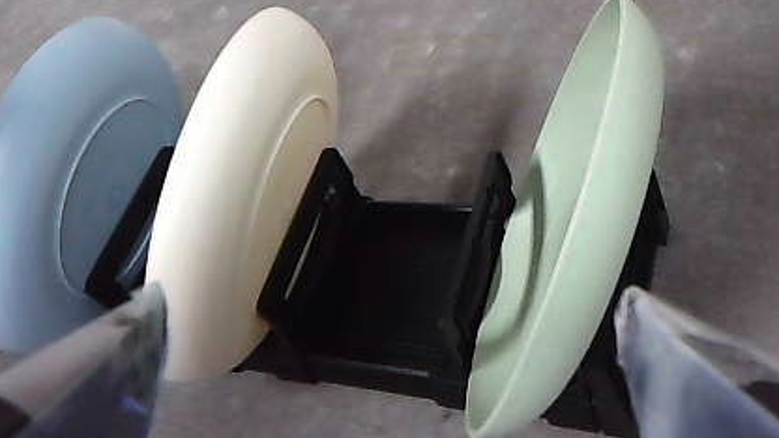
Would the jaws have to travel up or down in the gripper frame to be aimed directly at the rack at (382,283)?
Down

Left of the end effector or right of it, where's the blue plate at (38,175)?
Left

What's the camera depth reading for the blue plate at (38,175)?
0.421 m

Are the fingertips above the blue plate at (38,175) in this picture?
No

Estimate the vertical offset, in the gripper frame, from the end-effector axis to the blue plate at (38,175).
Down 0.091 m

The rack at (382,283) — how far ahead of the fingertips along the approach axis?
0.317 m

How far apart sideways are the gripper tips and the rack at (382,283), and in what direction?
Left 0.007 m

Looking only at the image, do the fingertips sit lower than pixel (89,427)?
No

